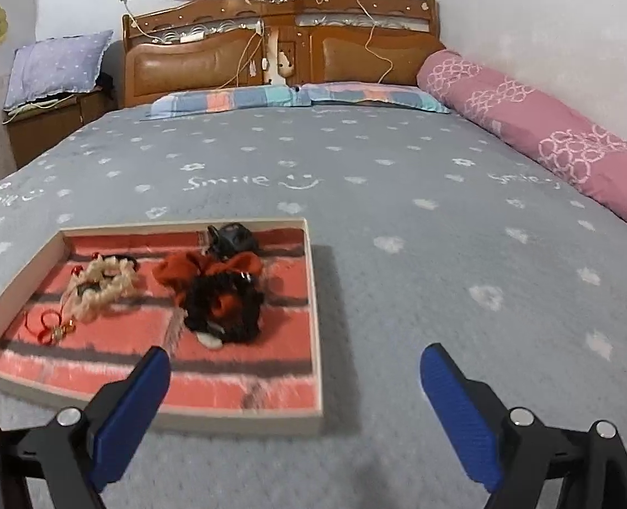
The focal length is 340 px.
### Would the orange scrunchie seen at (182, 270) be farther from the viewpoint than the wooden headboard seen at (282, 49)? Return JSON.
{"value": false}

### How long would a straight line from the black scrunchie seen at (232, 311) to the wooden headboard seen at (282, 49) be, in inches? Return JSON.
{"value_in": 66.0}

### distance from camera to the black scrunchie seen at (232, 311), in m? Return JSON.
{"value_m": 0.269}

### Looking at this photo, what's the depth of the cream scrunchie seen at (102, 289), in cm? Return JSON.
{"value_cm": 28.6}

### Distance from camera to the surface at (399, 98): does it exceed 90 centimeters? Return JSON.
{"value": true}

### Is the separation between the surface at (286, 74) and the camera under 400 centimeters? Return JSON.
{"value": true}

